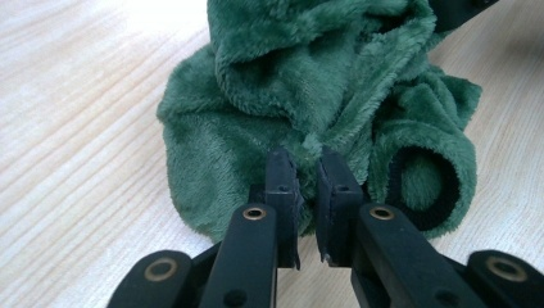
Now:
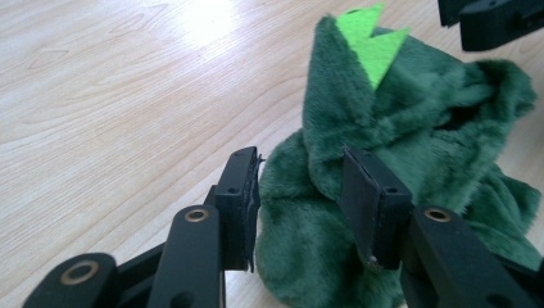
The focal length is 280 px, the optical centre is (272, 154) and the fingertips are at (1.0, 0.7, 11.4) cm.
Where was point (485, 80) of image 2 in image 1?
out of view
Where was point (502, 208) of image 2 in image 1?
[436, 103]
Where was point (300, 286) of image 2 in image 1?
[215, 210]
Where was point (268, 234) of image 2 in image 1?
[172, 155]
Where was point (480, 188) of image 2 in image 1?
[414, 86]
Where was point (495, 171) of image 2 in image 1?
[435, 71]
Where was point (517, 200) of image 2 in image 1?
[454, 96]
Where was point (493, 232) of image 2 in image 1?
[422, 125]
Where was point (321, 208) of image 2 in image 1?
[229, 122]
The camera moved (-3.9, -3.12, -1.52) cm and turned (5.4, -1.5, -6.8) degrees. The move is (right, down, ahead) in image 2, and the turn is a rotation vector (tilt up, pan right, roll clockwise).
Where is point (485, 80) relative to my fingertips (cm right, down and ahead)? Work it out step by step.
Match in image 1: out of view, so can't triangulate
Estimated depth ≈ 15.5 cm
Right of the camera ≈ 12.0 cm
Down from the camera ≈ -4.2 cm
Offset = (right, down, depth) − fingertips = (12.0, -4.2, 15.5) − (1.0, 0.7, 11.4) = (11.0, -4.9, 4.1) cm
Would closing now pinch that exact spot? no
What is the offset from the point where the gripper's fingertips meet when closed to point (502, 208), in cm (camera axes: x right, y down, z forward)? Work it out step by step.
Match in image 1: (436, 103)
Lens distortion: small
With the camera's turn undone = (436, 103) rotated by (-5.4, 1.5, 6.8) degrees = (448, 149)
Shift in y = 149 − 208 = -59 px
Pixels from centre = 149 − 154 = -5 px
Depth = (focal length × move down − pixels from centre × move ahead) / shift = (280 × (-3.12) − (-5) × (-1.52)) / (-59) = (-873.6 − 7.6) / (-59) = -881.2 / (-59) = 14.9 cm
Right of the camera ≈ 12.4 cm
Down from the camera ≈ 2.9 cm
Offset = (right, down, depth) − fingertips = (12.4, 2.9, 14.9) − (1.0, 0.7, 11.4) = (11.4, 2.2, 3.5) cm
Would closing now pinch that exact spot? no
